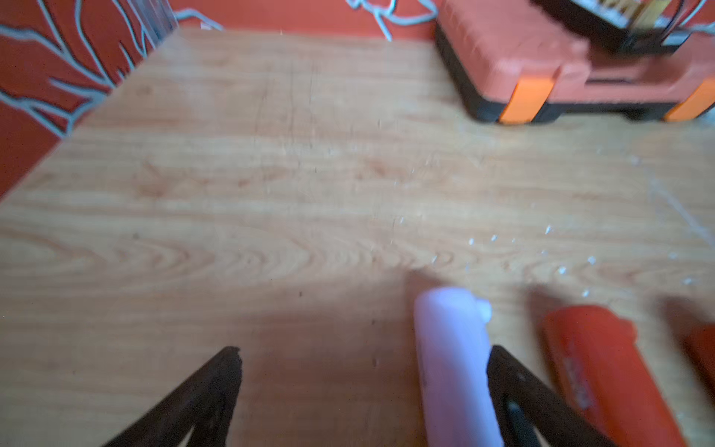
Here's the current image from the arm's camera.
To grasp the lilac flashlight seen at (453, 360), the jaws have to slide right.
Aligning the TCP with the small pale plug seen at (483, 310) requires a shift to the right.
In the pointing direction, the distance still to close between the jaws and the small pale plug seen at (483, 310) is 4 cm.
